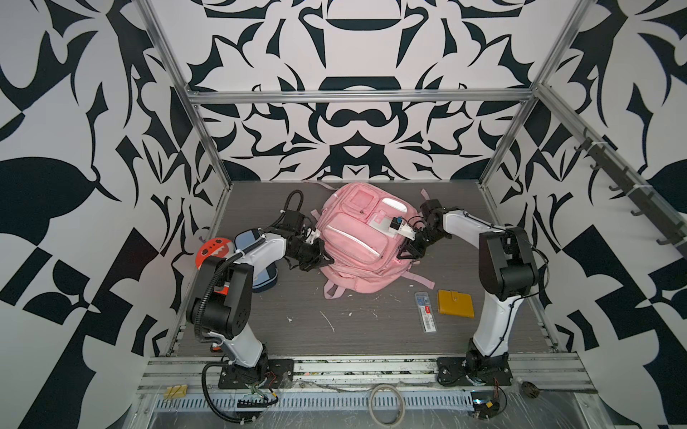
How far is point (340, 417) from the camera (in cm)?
69.5
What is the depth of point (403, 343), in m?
0.81
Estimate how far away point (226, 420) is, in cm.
68.2
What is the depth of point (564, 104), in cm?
83.1
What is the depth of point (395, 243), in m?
0.97
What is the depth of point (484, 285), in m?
0.57
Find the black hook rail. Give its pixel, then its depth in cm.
(597, 154), 69.8 cm
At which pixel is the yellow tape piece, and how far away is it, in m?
(178, 391), 0.714 m
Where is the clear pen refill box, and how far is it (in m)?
(422, 298), 0.883 m
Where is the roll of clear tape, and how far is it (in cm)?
(371, 413), 68.0 cm
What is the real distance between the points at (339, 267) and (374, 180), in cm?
55.4
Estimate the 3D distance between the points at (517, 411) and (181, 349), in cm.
94.6
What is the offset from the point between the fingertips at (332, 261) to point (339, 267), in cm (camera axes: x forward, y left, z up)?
-2.4, -2.1, -1.5
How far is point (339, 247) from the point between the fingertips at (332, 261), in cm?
5.1
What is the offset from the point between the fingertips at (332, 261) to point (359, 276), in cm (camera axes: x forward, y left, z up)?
-1.6, -8.8, -4.5
